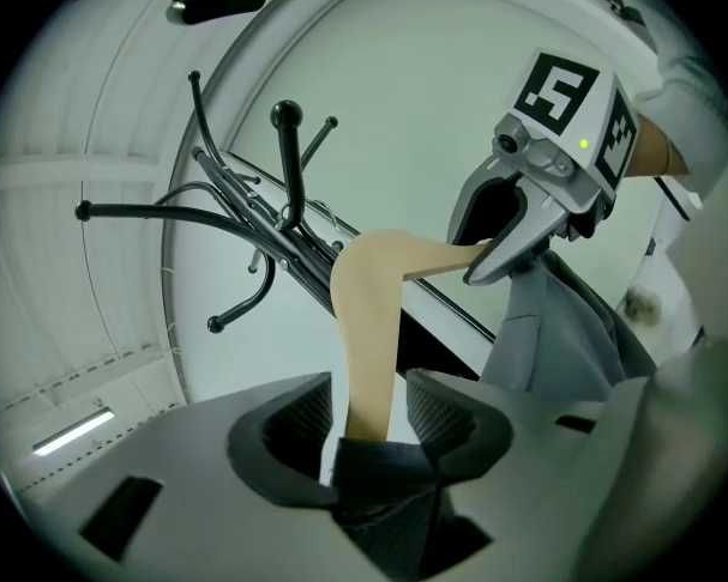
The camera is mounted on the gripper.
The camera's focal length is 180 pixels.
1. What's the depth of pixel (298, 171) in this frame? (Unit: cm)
11.2 centimeters
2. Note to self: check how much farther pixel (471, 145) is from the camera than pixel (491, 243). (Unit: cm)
34.3 centimeters
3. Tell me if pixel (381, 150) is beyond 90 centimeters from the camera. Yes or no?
no
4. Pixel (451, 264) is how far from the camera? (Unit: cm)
13.8 centimeters
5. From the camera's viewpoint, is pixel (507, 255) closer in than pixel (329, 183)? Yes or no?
yes
